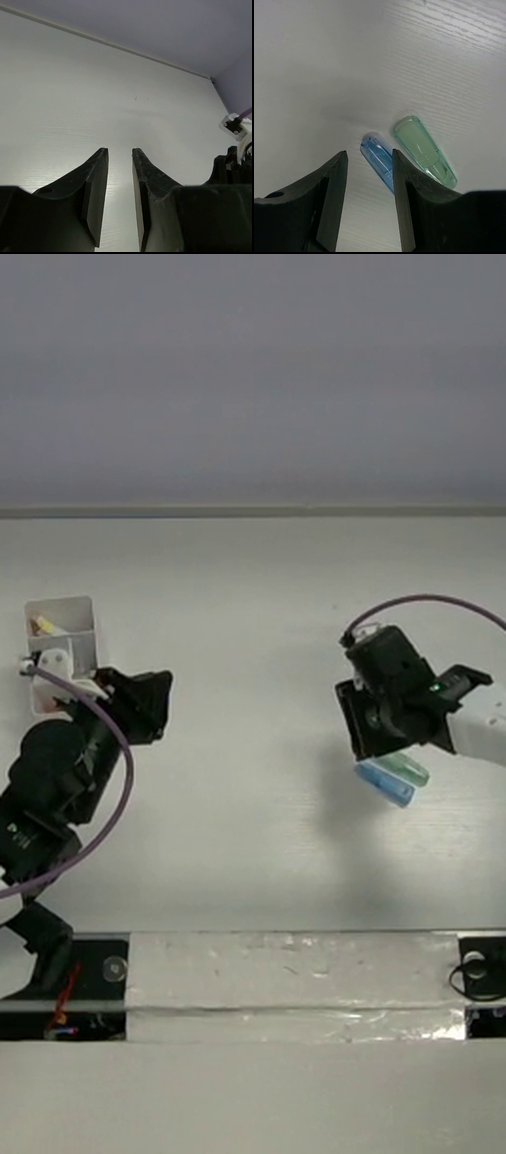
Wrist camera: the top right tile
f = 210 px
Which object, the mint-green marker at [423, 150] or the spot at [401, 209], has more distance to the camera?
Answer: The mint-green marker at [423, 150].
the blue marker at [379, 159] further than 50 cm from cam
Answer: No.
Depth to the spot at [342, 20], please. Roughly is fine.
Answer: 17 cm.
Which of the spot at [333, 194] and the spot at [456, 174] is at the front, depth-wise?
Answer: The spot at [333, 194].
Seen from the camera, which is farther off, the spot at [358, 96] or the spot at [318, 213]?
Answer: The spot at [358, 96].
